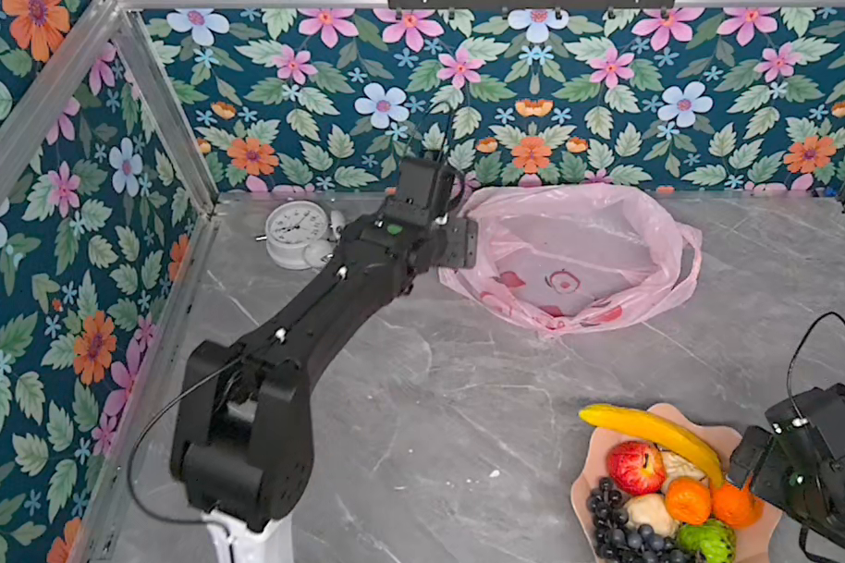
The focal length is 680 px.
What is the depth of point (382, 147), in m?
1.189
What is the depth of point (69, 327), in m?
0.905
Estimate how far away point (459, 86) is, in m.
1.095
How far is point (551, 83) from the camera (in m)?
1.090
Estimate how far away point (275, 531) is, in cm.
54.4
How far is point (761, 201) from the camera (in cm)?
123.3
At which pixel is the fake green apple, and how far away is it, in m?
(716, 542), 0.773 m
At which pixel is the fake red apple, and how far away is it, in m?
(639, 466), 0.841 m
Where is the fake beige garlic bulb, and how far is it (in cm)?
(650, 507), 81.7 cm
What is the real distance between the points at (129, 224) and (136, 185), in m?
0.065
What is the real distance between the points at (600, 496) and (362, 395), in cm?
36.8
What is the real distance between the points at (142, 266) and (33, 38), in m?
0.382
